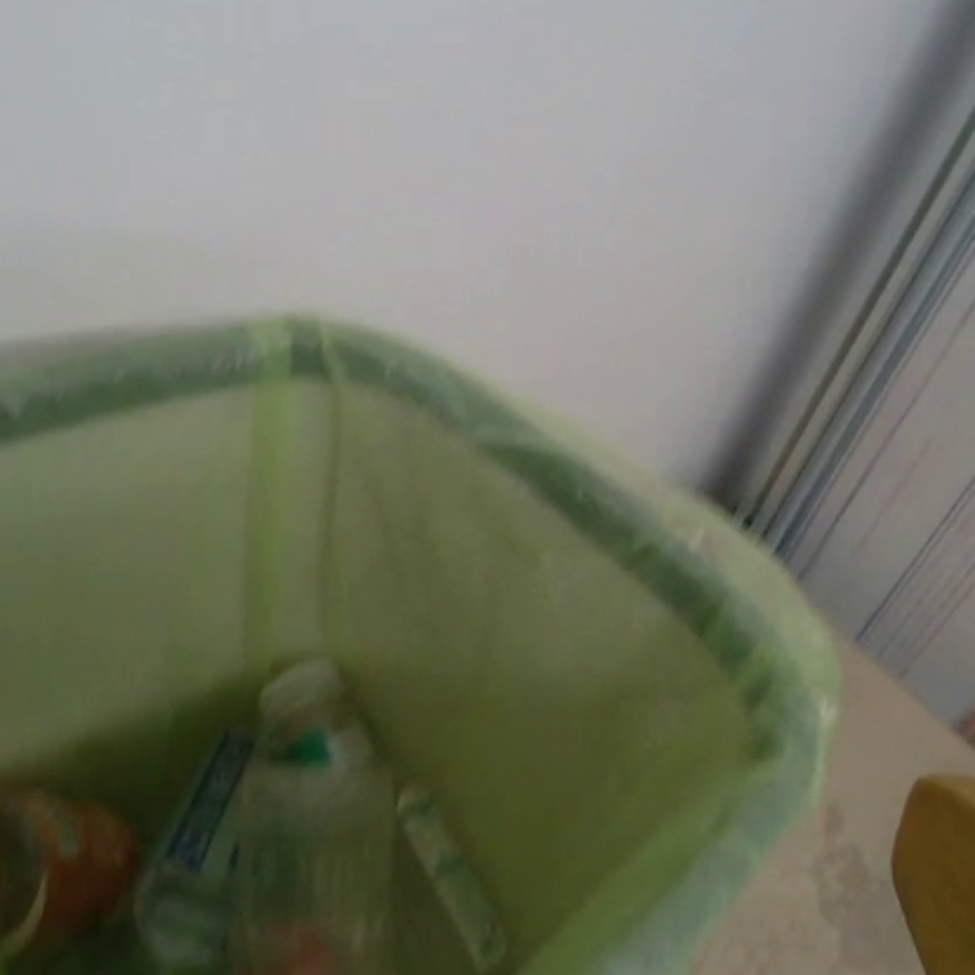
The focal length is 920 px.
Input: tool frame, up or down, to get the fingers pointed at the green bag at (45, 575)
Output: down
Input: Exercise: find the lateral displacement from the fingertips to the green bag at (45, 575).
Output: 14.0 centimeters to the left
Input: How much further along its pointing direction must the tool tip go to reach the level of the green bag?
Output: 21.7 centimeters
